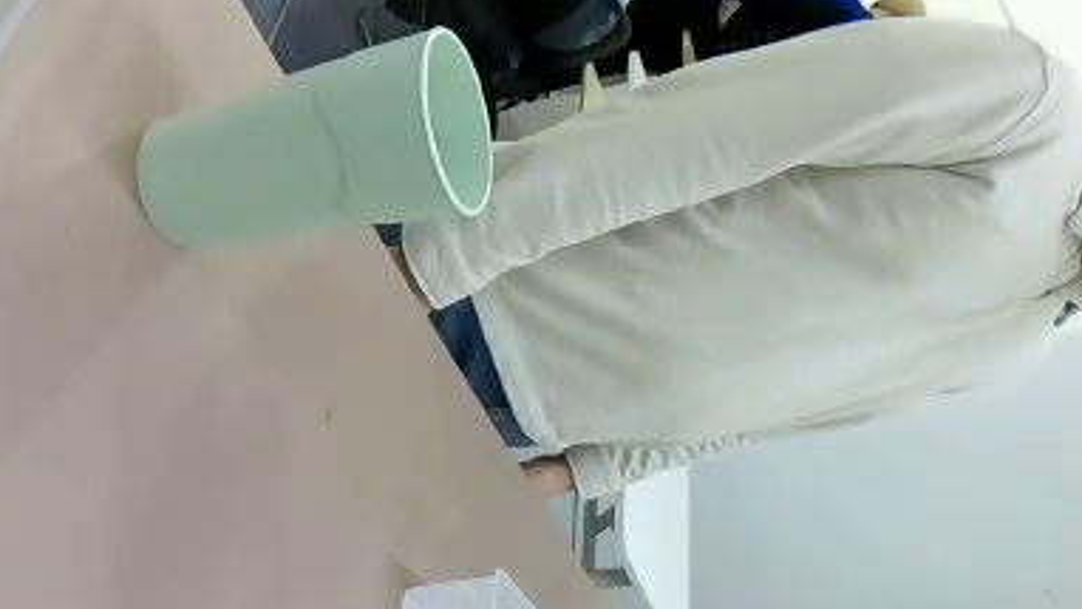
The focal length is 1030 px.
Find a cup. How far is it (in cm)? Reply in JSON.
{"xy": [324, 137], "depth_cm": 43.4}
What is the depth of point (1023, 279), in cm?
83.8
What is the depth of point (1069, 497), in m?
3.007
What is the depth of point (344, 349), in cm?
67.4
